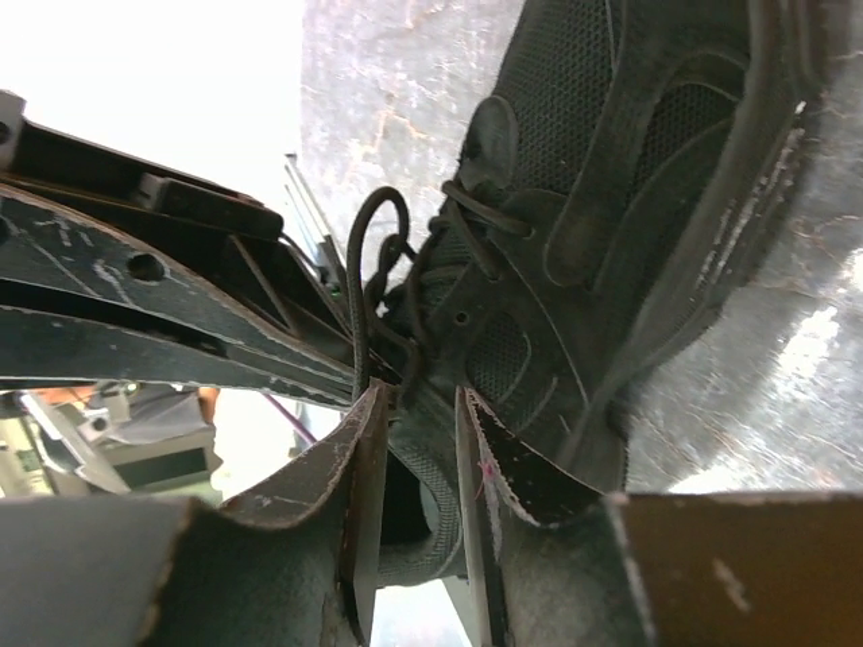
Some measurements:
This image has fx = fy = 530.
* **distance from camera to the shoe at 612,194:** 13.9 cm
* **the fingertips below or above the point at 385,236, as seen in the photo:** below
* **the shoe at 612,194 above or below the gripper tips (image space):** above
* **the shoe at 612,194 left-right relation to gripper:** right
